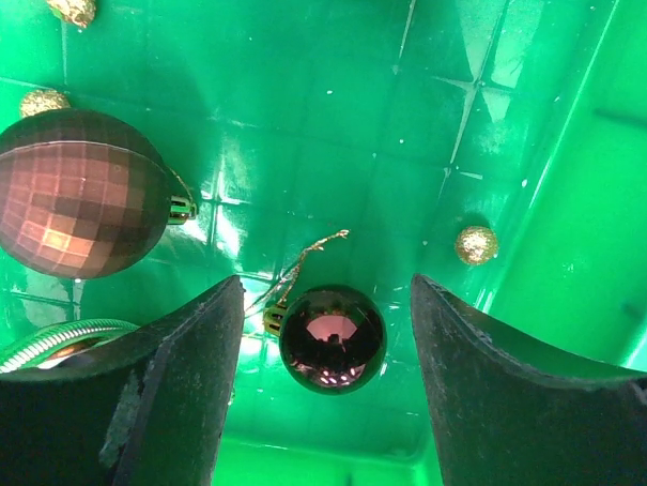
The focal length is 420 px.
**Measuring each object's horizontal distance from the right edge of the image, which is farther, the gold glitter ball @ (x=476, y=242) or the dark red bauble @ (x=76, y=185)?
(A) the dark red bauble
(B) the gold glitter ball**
A

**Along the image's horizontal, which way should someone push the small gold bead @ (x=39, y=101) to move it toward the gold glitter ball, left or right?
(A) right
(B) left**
A

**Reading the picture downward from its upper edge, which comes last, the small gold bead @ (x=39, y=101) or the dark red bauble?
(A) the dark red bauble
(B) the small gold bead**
A

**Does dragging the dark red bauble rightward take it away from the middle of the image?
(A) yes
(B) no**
B

